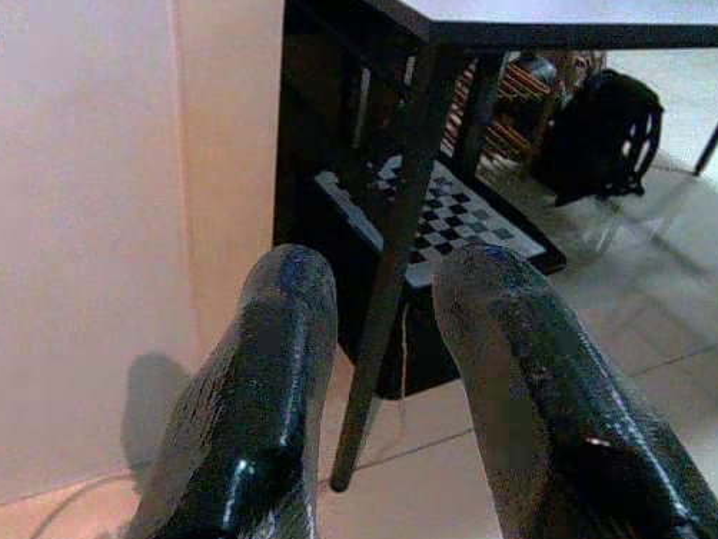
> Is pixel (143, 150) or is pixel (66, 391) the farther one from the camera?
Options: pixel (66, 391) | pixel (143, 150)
pixel (66, 391)
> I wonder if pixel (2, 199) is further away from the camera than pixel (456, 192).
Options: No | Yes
No
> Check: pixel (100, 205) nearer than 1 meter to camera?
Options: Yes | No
Yes
